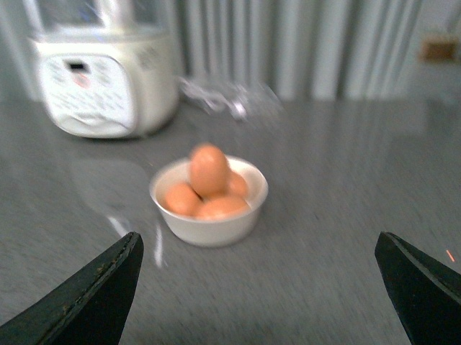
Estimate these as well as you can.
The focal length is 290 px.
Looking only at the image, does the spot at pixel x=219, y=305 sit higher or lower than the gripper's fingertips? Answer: Lower.
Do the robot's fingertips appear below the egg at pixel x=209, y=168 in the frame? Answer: Yes.
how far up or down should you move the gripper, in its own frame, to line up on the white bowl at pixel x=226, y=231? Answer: 9.3 cm down.
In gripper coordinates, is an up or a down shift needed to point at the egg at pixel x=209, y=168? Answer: Down.
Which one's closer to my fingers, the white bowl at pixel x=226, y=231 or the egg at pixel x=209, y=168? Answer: The white bowl.
